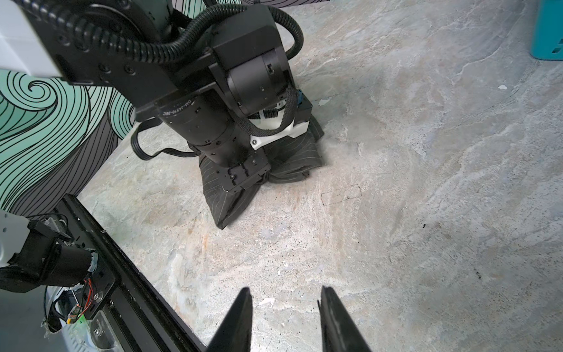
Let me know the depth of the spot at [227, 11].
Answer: Estimated at 17.0 cm.
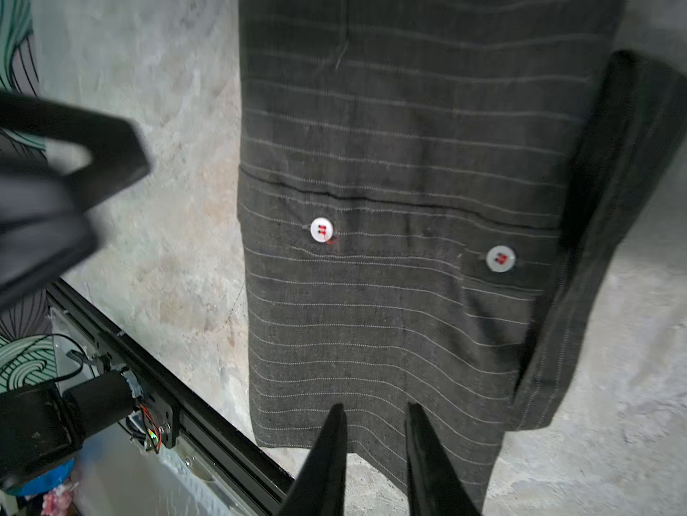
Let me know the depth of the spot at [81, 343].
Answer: Estimated at 53.0 cm.
